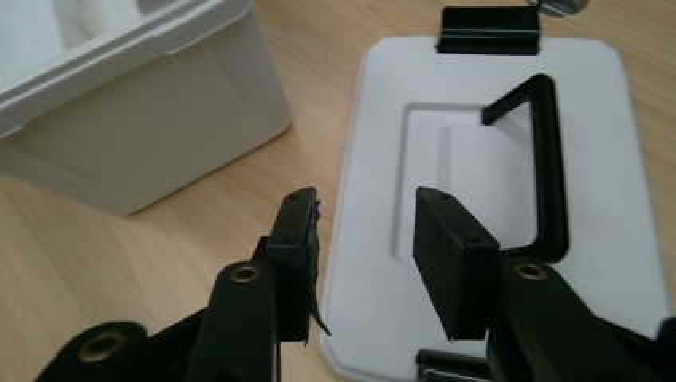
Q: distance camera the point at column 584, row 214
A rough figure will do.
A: 19cm
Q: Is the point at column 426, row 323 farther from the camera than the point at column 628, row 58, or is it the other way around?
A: The point at column 628, row 58
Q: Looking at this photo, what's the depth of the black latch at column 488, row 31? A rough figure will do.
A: 23cm
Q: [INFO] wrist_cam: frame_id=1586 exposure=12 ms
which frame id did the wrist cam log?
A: The wrist cam logged frame id 1586.
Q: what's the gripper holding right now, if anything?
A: nothing, the jaws are open and empty
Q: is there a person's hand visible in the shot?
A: No, there's no hand in view.
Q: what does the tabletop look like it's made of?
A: light wood or wood-look laminate
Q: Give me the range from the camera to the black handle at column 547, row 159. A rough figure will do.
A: 17cm
